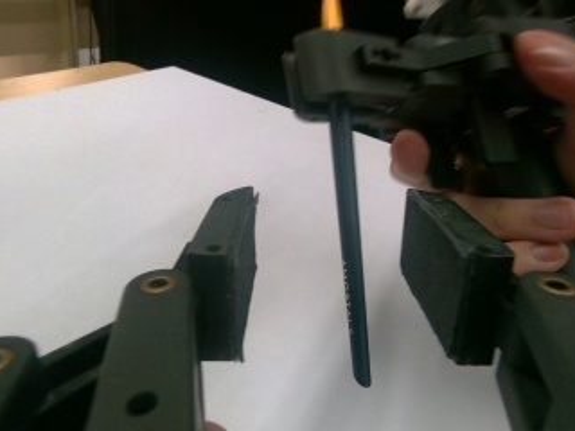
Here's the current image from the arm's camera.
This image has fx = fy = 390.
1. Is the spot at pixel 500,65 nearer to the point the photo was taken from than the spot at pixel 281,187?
Yes
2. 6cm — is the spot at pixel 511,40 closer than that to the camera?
No
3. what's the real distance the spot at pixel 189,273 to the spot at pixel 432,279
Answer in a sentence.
It comes to 5.4cm.
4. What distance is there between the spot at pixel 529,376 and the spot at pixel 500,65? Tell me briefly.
About 10.4cm, straight-line.
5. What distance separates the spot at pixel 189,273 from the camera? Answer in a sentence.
The camera is 7.5cm from the spot at pixel 189,273.
